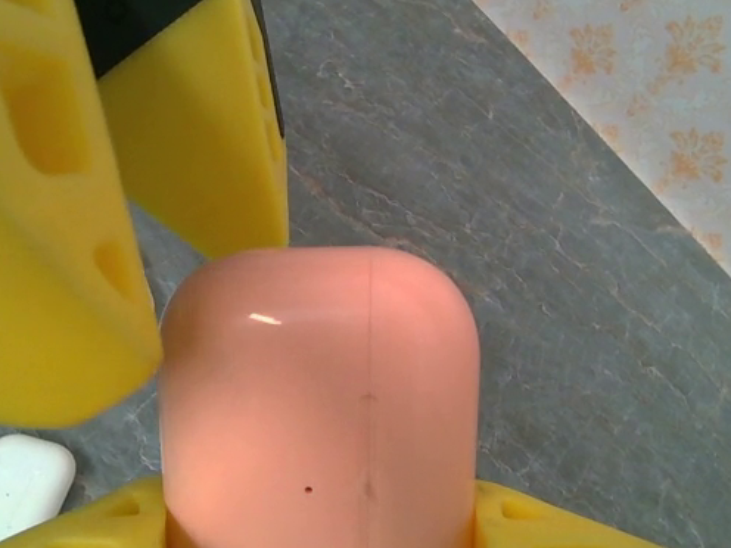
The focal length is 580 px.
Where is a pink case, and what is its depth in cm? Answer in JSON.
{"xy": [319, 377], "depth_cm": 7.1}
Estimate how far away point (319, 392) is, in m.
0.071
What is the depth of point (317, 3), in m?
0.548
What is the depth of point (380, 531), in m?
0.073
